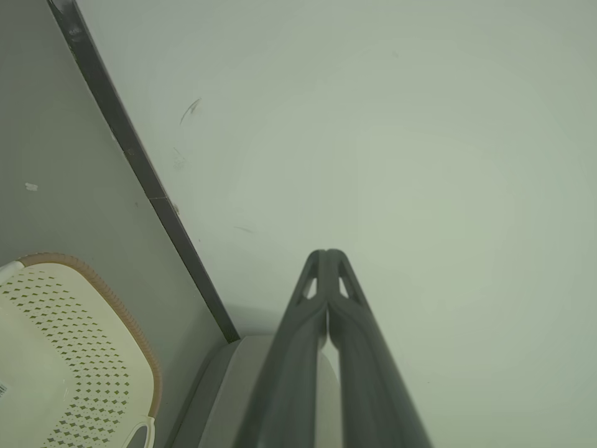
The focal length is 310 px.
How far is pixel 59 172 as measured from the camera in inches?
18.83

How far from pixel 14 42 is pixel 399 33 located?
0.53 m

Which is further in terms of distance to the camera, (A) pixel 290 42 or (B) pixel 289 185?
(B) pixel 289 185

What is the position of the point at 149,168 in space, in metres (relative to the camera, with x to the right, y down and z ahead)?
(-0.285, -0.108, 0.609)

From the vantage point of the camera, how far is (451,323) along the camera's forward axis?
674mm

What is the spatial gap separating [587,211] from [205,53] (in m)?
0.68

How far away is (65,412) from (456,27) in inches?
29.85

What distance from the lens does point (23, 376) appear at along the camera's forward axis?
40.5cm

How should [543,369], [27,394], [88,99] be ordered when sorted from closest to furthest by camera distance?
1. [27,394]
2. [88,99]
3. [543,369]

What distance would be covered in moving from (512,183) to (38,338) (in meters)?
0.73

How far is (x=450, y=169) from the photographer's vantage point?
48.7 centimetres

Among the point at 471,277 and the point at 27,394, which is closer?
the point at 27,394

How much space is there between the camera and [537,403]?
0.77 metres

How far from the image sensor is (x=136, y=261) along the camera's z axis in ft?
2.01

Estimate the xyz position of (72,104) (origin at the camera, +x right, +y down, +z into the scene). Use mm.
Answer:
(-360, -191, 500)

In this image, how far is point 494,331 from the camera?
2.150ft

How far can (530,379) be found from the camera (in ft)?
2.36
